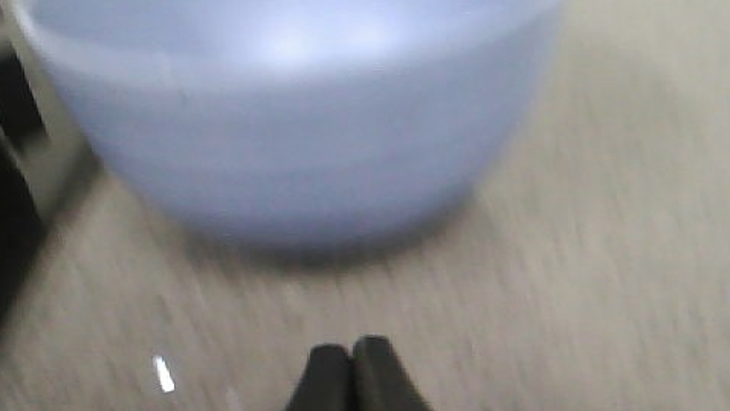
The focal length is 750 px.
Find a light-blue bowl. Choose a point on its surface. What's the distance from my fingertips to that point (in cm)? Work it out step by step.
Where the fingertips would meet: pixel (358, 396), depth ≈ 11.7 cm
Light-blue bowl: pixel (400, 64), depth ≈ 14.4 cm
Forward = object depth − fingertip depth = 14.4 − 11.7 = 2.7 cm
Right of the fingertips ≈ 0.8 cm
Down from the fingertips ≈ -5.7 cm
Straight-line distance = √(forward² + right² + down²) = √(2.7² + 0.8² + (-5.7)²) = 6.4 cm
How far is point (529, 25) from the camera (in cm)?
16.1
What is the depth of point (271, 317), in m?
0.201
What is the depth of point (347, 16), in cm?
27.7
